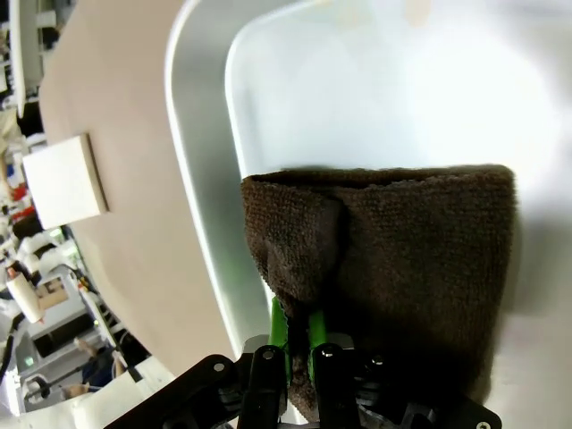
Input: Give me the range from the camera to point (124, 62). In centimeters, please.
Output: About 22.0 cm.
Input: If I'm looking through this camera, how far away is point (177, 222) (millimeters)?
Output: About 247 mm.
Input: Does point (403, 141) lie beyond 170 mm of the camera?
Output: No.
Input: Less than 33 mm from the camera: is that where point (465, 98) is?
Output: No.
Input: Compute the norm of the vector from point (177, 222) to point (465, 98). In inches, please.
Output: About 8.6 in.
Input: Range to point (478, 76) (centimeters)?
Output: About 7.7 cm.
